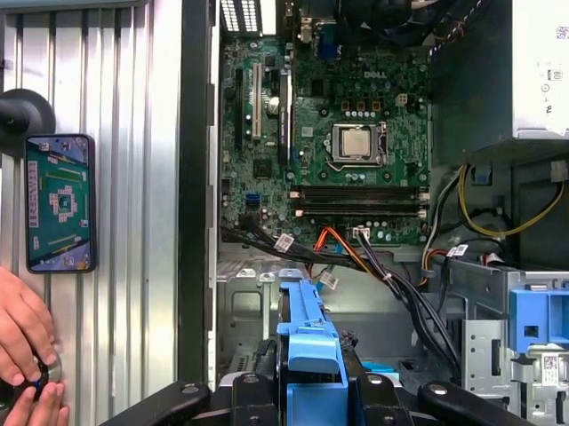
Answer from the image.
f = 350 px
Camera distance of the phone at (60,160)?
roughly 412 mm
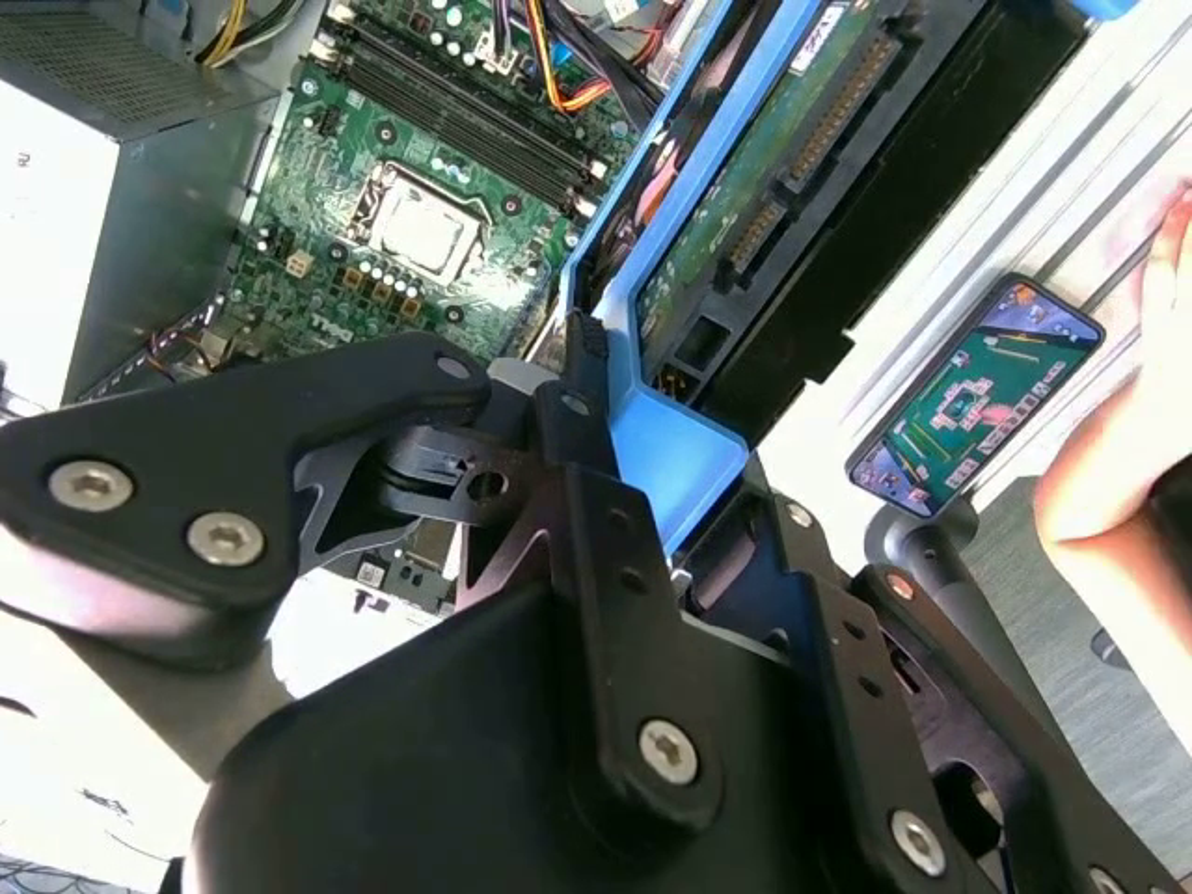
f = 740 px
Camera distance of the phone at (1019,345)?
roughly 449 mm
